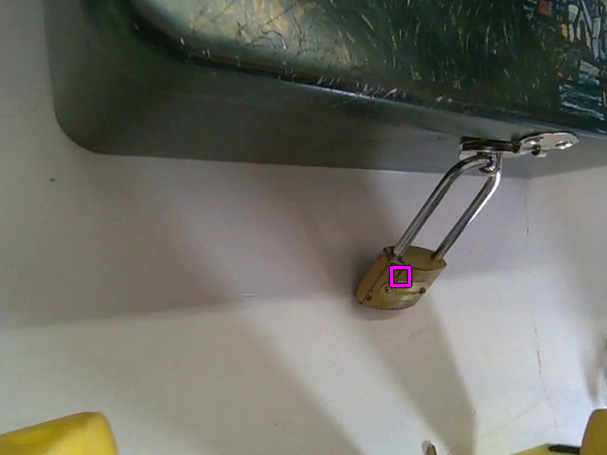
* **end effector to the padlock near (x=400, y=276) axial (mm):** 89
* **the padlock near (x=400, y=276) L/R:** right
